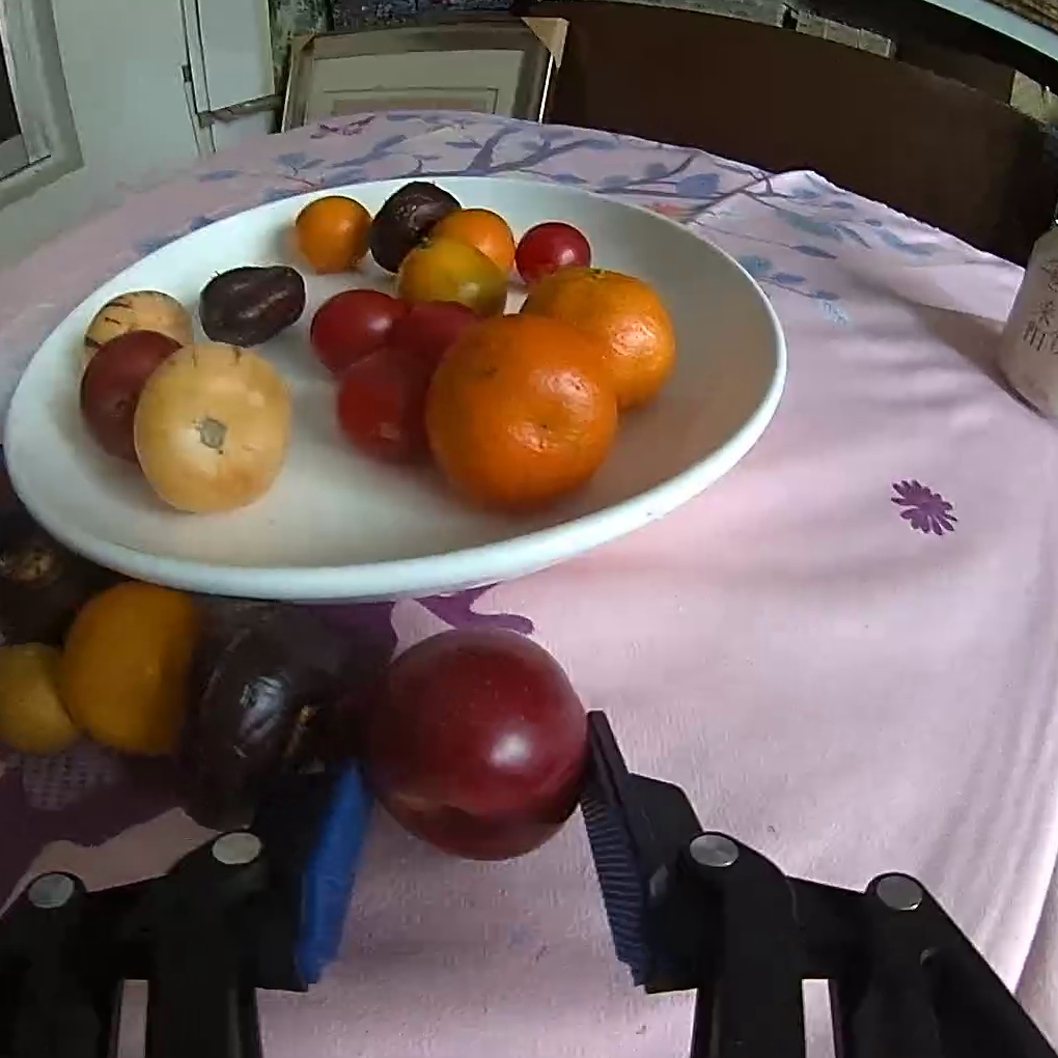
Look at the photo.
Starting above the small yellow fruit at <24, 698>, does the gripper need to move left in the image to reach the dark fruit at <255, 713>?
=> No.
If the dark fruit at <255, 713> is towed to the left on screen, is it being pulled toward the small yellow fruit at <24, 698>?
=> Yes.
